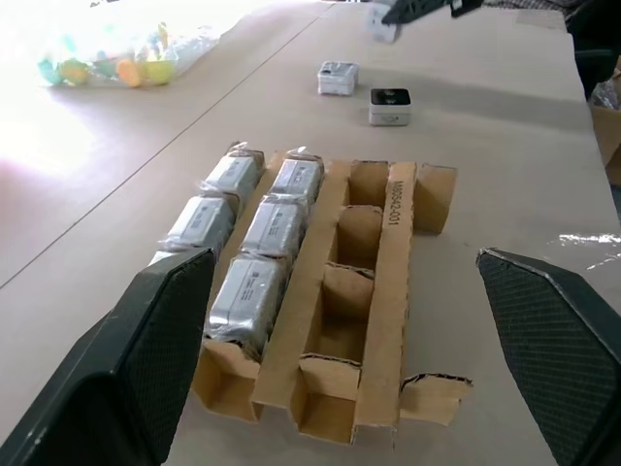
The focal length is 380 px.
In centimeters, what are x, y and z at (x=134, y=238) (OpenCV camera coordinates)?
(-12.3, 0.1, 26.7)

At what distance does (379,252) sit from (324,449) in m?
0.10

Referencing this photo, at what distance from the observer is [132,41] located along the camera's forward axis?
0.42 metres

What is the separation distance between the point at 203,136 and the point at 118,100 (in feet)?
0.47

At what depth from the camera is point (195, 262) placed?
87 millimetres

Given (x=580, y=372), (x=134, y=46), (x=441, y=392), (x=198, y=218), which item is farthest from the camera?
(x=134, y=46)

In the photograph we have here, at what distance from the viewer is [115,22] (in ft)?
1.40

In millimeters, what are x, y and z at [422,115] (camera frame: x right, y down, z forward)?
(113, -122, 381)

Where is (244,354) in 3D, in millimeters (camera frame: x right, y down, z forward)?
(-29, 51, 166)

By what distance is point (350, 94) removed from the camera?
0.42 metres

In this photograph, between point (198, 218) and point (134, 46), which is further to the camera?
point (134, 46)

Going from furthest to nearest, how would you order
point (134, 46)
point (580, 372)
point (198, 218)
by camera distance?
1. point (134, 46)
2. point (198, 218)
3. point (580, 372)

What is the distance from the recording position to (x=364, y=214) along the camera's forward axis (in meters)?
0.22

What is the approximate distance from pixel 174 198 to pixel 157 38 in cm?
23.7

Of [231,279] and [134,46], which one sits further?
[134,46]

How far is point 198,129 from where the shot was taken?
0.38 meters

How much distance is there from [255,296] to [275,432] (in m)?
0.07

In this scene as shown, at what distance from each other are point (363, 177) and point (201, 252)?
181 mm

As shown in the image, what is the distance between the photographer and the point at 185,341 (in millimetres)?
79

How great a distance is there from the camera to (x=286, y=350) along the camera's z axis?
0.560 feet

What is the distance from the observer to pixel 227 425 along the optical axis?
0.18 meters

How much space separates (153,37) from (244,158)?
26.5cm
